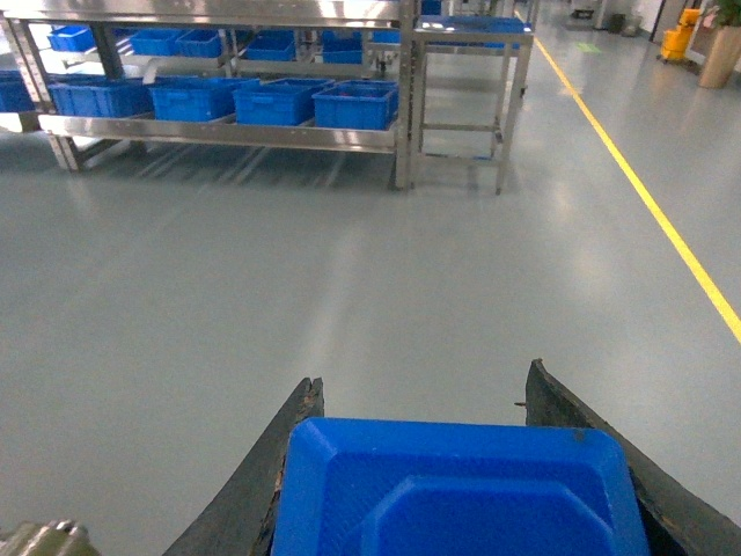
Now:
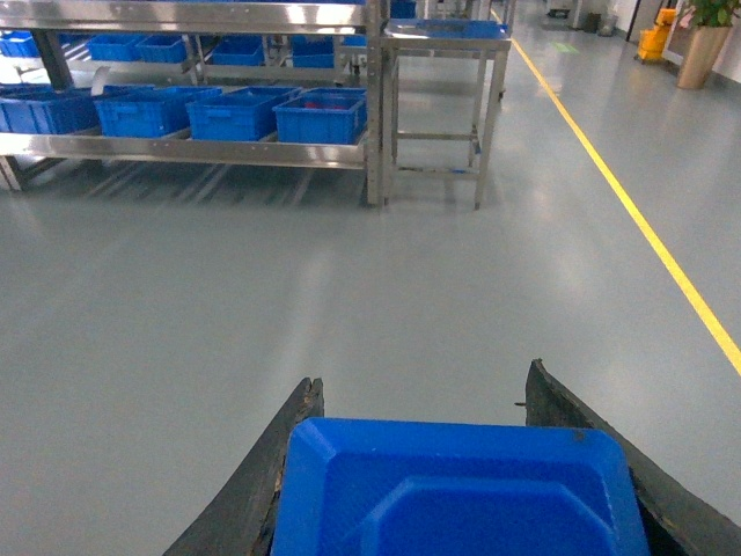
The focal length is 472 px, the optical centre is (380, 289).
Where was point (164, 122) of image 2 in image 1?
[211, 108]
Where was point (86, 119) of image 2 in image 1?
[141, 105]
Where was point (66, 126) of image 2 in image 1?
[124, 111]
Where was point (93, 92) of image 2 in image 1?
[145, 80]
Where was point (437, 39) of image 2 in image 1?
[463, 34]
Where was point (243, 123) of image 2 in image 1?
[284, 109]
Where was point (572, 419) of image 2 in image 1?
on the gripper
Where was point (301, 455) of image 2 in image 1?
on the gripper
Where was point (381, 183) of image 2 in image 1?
[408, 168]
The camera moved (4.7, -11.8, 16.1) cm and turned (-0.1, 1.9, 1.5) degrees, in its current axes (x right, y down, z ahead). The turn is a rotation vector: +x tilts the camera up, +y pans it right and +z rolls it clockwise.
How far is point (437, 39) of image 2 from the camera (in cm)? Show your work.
Same point in image 1: (463, 34)
Lens distortion: small
Without the rotation = (463, 34) rotated by (0.1, -1.9, -1.5) degrees = (440, 32)
Disparity in y = 32 − 39 = -7 px, too small to triangulate
Depth ≈ 192.3 cm
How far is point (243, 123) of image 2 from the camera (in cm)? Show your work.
Same point in image 1: (284, 109)
Lens distortion: small
Without the rotation = (284, 109) rotated by (0.1, -1.9, -1.5) degrees = (263, 110)
Disparity in x = 263 − 243 = 20 px
Pixels from centre = 263 − 380 = -117 px
Depth = (focal length × move right − pixels from centre × move ahead) ÷ disparity = (472 × 4.7 − (-117) × 16.1) ÷ 20 = (2218.4 − (-1883.7)) ÷ 20 = 4102.1 ÷ 20 = 205.1 cm
